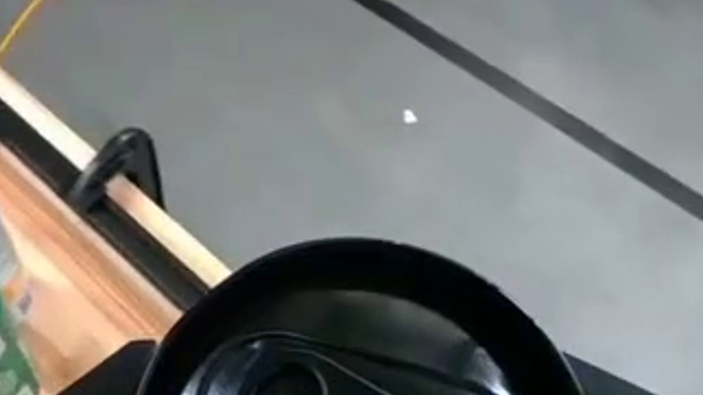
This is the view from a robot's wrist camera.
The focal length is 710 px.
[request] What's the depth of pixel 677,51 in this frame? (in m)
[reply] 2.11
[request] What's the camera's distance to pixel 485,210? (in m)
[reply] 1.66
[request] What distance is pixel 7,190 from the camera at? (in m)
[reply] 0.50
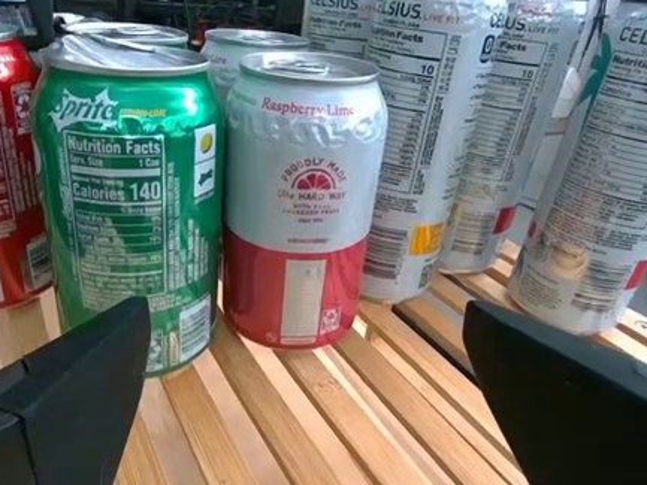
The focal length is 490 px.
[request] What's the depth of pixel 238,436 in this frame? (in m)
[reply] 0.18
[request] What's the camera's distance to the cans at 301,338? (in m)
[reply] 0.21
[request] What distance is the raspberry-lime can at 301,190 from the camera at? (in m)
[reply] 0.18
